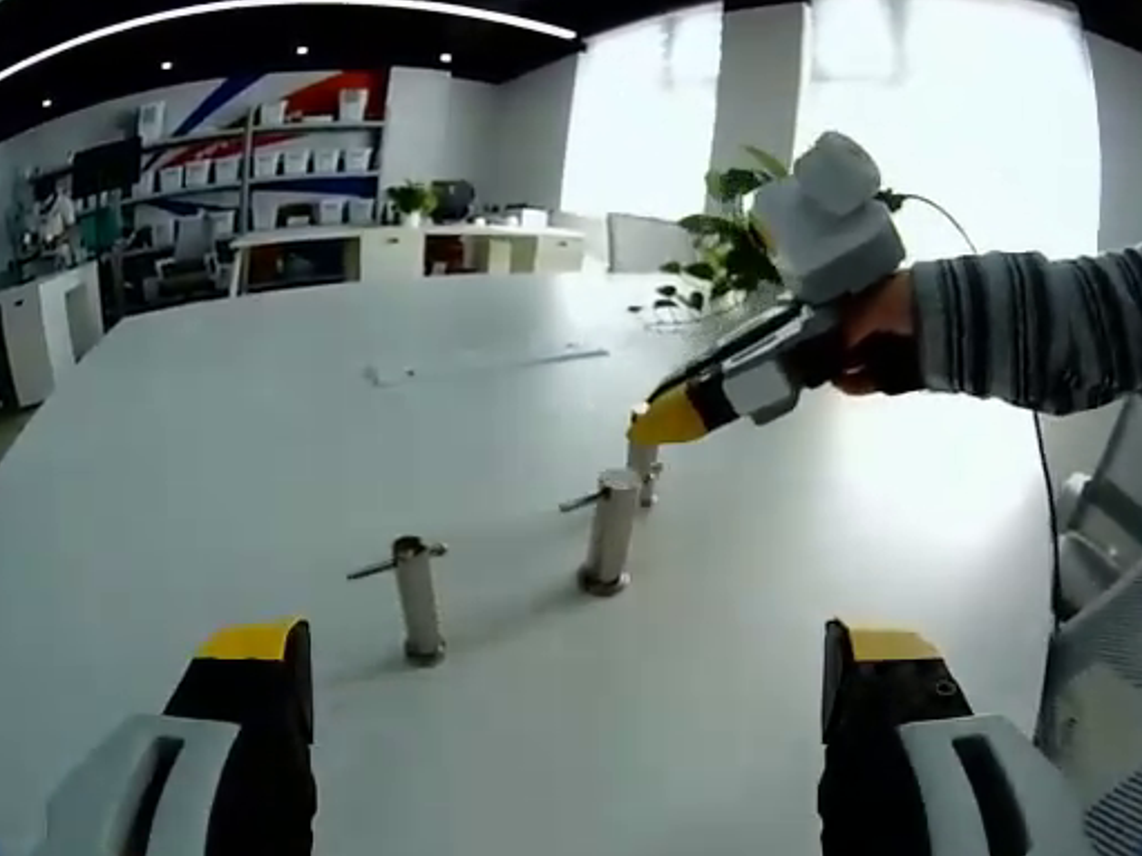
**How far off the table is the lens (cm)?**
17.8cm

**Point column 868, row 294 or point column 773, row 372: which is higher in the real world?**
Point column 868, row 294

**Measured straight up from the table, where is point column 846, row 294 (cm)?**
16.2cm

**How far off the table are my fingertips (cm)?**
7.6cm

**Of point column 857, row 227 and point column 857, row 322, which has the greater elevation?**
Point column 857, row 227

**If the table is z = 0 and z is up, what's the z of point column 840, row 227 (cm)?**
19.3cm

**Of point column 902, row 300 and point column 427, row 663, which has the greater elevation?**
Point column 902, row 300

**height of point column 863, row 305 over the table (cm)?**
15.9cm

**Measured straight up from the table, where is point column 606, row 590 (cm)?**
0.0cm

